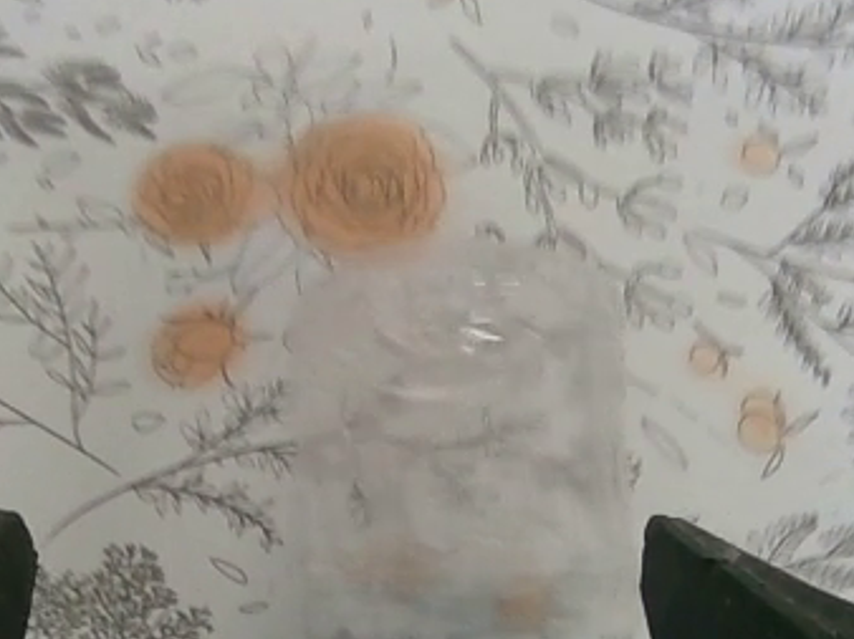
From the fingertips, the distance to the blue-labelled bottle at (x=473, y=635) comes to 0.076 metres.
